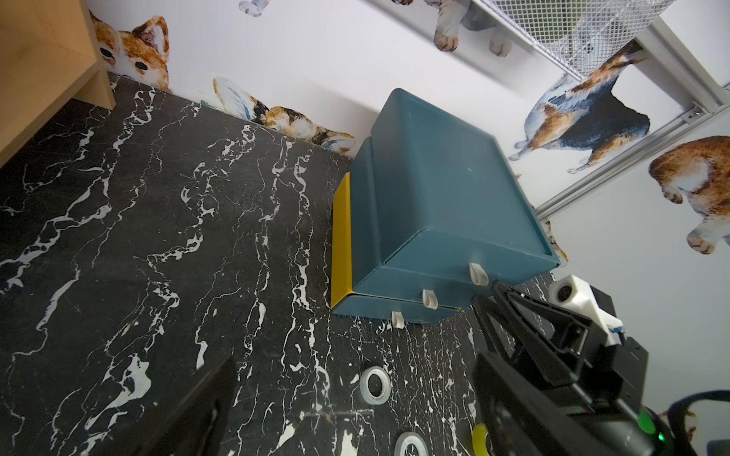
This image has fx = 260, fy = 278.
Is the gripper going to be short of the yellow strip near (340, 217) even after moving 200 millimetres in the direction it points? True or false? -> True
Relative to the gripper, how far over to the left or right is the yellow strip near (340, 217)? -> Left 2.6 centimetres
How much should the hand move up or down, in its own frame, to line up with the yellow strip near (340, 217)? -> Down 8.9 centimetres
